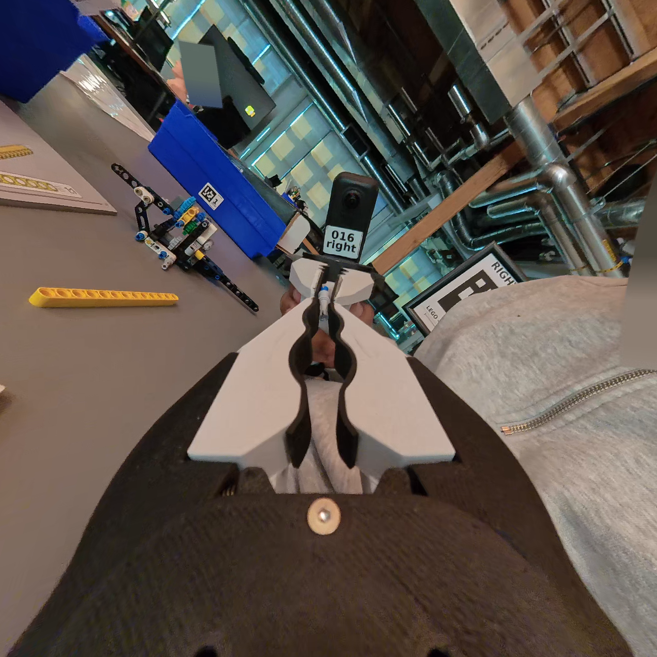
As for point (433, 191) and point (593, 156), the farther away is point (433, 191).
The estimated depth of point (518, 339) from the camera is 0.26 m.
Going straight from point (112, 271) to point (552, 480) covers 0.33 m.
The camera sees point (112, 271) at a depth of 0.21 m.
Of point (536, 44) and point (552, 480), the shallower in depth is point (552, 480).
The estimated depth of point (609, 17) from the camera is 1.94 m.
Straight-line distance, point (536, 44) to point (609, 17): 0.56 m.
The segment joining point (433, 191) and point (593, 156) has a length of 2.04 m.
